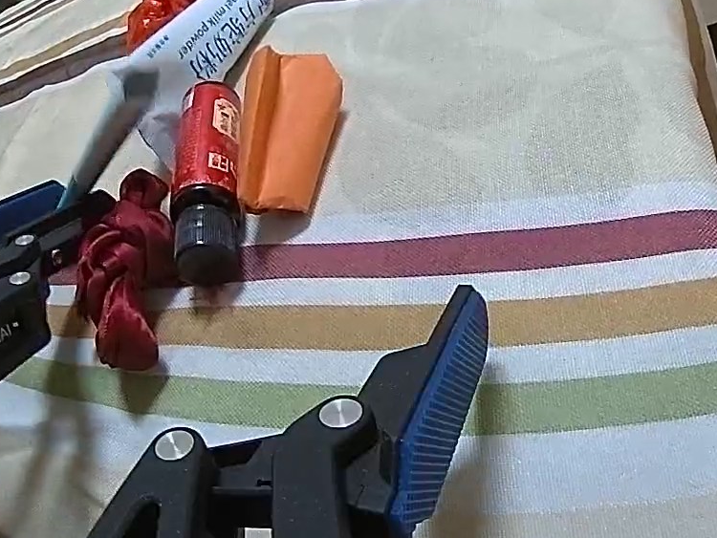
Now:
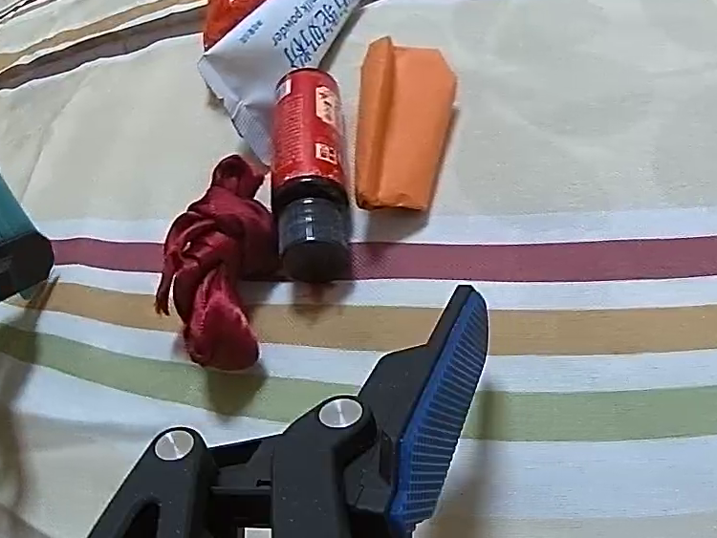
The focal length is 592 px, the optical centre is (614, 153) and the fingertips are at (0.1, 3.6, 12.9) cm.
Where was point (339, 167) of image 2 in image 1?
[231, 175]
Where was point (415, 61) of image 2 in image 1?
[300, 67]
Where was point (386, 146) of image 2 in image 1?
[268, 151]
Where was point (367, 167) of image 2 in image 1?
[246, 173]
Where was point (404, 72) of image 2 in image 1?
[289, 78]
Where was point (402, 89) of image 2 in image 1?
[287, 95]
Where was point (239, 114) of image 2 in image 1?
[147, 126]
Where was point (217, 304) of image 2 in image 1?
[119, 309]
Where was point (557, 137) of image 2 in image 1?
[437, 132]
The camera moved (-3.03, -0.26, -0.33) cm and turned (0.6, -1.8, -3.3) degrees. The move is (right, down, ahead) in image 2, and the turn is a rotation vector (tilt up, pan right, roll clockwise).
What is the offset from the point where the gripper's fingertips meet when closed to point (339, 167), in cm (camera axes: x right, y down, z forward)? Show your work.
In image 1: (231, 175)
Lens distortion: too large to triangulate
Depth ≈ 15.0 cm
Right of the camera ≈ -7.6 cm
Down from the camera ≈ 0.4 cm
Offset = (right, down, depth) - fingertips = (-7.6, 0.4, 15.0) - (0.1, 3.6, 12.9) = (-7.7, -3.2, 2.1) cm
If I closed now, would that point be between the fingertips? no
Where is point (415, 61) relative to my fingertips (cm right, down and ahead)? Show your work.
In image 1: (300, 67)
Lens distortion: too large to triangulate
Depth ≈ 17.1 cm
Right of the camera ≈ -6.1 cm
Down from the camera ≈ -2.8 cm
Offset = (right, down, depth) - fingertips = (-6.1, -2.8, 17.1) - (0.1, 3.6, 12.9) = (-6.2, -6.4, 4.2) cm
If I closed now, would that point be between the fingertips? no
